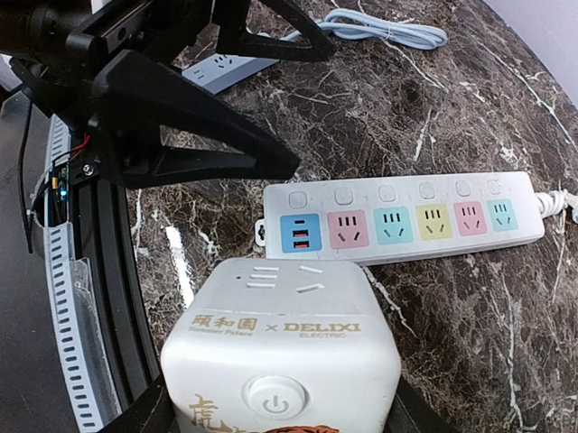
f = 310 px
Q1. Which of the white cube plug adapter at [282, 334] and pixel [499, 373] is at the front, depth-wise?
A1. the white cube plug adapter at [282, 334]

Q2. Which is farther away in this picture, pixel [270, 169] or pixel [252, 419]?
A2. pixel [270, 169]

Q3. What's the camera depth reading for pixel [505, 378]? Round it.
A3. 9 inches

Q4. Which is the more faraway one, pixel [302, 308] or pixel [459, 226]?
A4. pixel [459, 226]

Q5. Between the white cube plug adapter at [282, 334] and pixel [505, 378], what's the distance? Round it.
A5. 13 inches

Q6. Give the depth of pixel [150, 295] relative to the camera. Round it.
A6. 11 inches

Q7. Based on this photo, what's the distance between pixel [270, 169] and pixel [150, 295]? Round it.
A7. 9 inches

